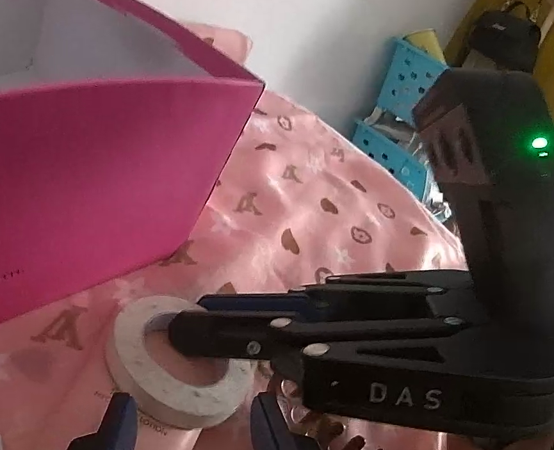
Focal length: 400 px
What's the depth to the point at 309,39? The estimated depth of the point at 309,39 from the camera is 59.5 cm.
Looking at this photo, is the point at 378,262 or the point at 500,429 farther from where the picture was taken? Out of the point at 378,262 and the point at 500,429, the one further from the camera is the point at 378,262.
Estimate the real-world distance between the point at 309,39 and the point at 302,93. The estimated distance from the point at 302,93 to the point at 309,39 is 11.4 cm.
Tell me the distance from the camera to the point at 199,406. Relative to the camera, the point at 199,406 sits at a depth of 12.2 cm.
